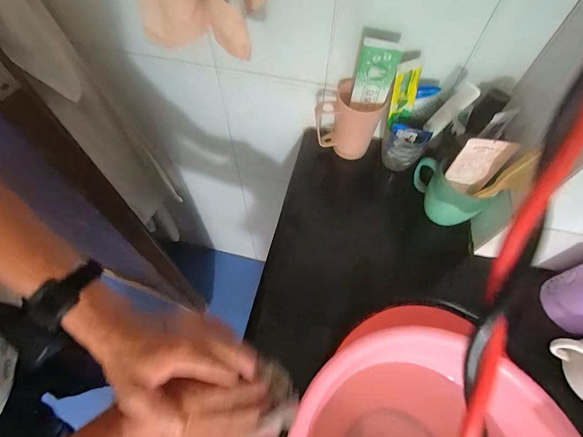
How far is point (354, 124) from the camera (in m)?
0.494
